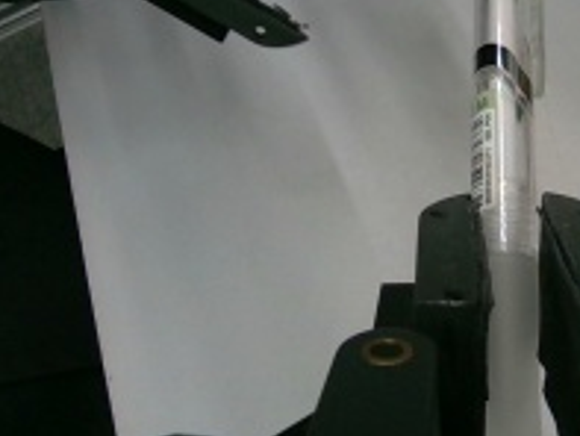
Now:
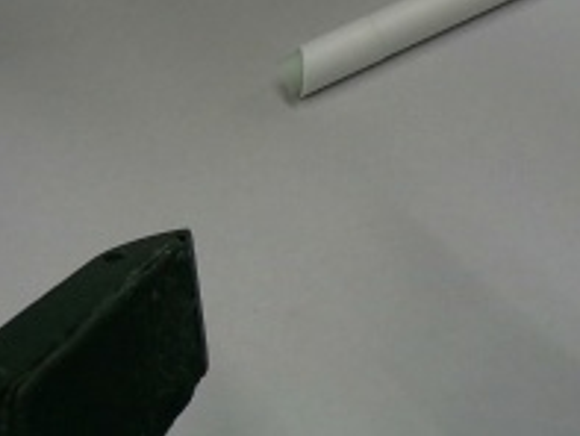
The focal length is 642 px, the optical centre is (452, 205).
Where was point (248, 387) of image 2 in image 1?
out of view
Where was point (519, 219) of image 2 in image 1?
out of view
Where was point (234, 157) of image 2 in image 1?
out of view
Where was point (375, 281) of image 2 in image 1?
out of view
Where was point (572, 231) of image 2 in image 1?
out of view
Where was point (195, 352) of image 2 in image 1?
on the gripper
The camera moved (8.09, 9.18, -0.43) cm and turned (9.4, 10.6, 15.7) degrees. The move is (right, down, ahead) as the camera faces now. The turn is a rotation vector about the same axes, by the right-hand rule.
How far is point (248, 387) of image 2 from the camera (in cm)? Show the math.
In image 1: out of view, so can't triangulate
Depth by eye: about 13.6 cm
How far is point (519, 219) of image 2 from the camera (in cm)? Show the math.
In image 1: out of view, so can't triangulate
Depth by eye: about 14.9 cm
